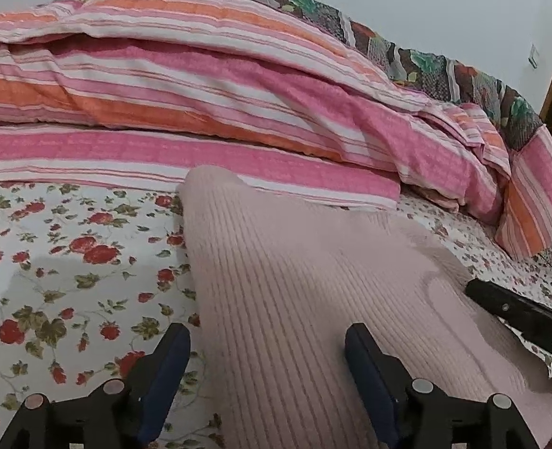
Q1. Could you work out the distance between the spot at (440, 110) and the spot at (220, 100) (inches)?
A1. About 14.6 inches.

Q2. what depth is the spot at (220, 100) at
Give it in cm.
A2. About 32.2 centimetres.

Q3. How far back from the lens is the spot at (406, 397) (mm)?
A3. About 69 millimetres.

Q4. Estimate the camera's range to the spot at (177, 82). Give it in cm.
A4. About 29.5 centimetres.

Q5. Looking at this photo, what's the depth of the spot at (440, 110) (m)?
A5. About 0.430 metres.

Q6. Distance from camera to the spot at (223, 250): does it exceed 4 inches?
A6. Yes.

